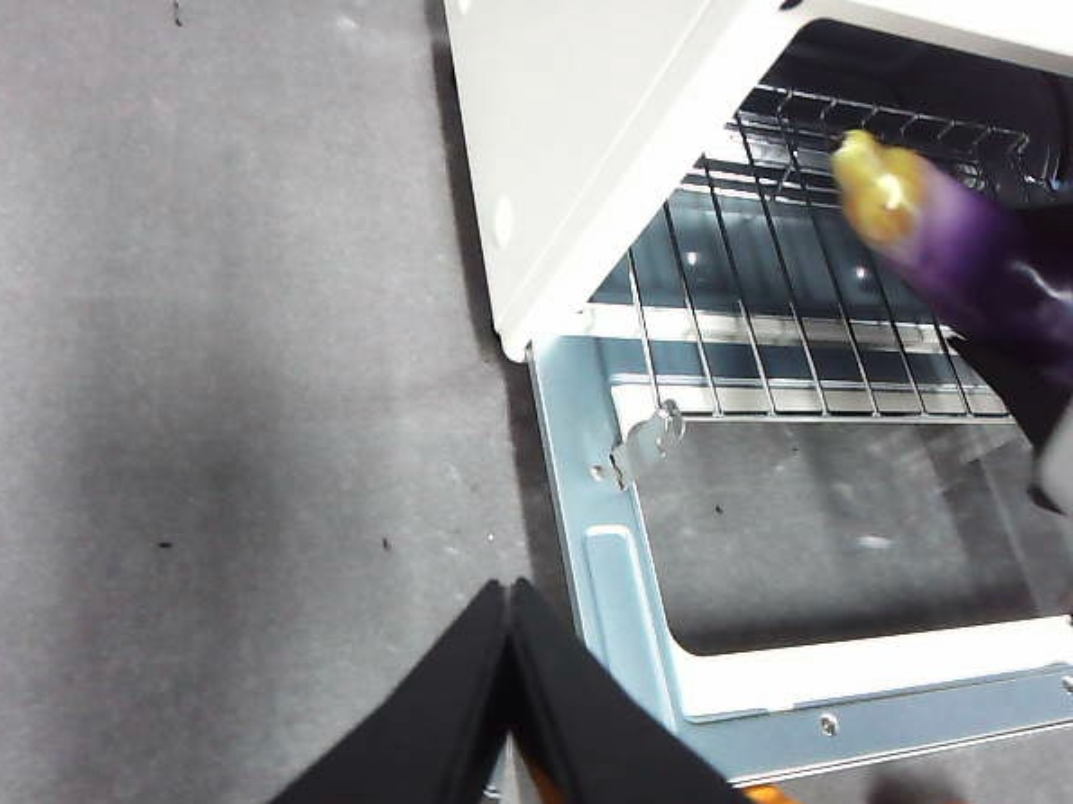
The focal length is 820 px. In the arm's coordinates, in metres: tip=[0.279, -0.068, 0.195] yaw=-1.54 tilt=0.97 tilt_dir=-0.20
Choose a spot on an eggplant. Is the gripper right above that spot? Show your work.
Eggplant: pixel (987, 264)
Where the gripper would land: (345, 779)
Gap right in the picture ≈ 0.171 m
Gap up in the picture ≈ 0.140 m
Picture right, in the arm's axes = (cos(yaw), sin(yaw)) = (cos(-1.54), sin(-1.54)) = (0.031, -1.000)
Picture up, in the arm's axes = (-sin(yaw), cos(yaw)) = (1.000, 0.031)
Move = gap right × picture right + gap up × picture up = 0.171 × (0.031, -1.000) + 0.140 × (1.000, 0.031) = (0.145, -0.167) m
New position = tip + move = (0.279, -0.068) + (0.145, -0.167) = (0.424, -0.235) m
Length of the move = √(0.145² + (-0.167)²) = 0.221 m
Lined up (within 0.02 m)? 0.221 ≥ 0.02, so no
